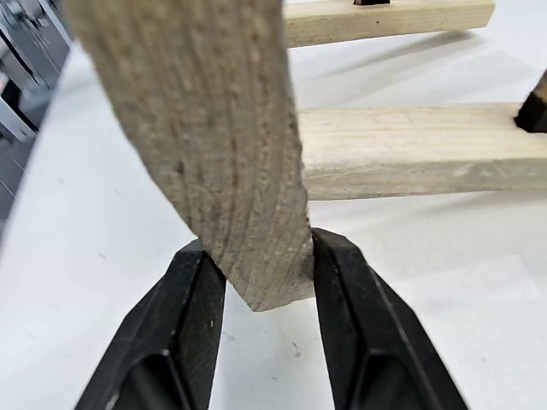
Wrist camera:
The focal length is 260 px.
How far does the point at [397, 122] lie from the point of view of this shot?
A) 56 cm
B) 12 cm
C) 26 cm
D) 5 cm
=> B) 12 cm
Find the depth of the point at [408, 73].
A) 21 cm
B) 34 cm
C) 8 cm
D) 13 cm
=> A) 21 cm
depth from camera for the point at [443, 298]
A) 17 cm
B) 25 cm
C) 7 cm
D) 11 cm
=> D) 11 cm
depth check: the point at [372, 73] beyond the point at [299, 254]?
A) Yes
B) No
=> A) Yes
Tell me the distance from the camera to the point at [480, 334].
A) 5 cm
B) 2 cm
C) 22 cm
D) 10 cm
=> D) 10 cm
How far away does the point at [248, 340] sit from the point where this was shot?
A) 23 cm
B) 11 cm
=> B) 11 cm
